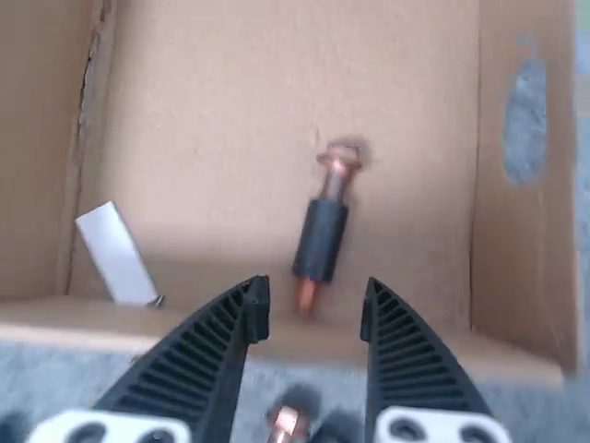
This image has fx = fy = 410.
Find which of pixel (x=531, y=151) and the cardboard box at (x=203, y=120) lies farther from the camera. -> The cardboard box at (x=203, y=120).
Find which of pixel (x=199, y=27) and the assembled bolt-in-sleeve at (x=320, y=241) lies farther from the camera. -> Pixel (x=199, y=27).
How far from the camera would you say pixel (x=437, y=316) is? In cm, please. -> 19 centimetres.
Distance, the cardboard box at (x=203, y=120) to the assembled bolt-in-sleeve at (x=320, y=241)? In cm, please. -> 8 centimetres.
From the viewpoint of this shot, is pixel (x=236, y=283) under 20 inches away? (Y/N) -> Y.
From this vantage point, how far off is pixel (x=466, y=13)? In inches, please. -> 8 inches.
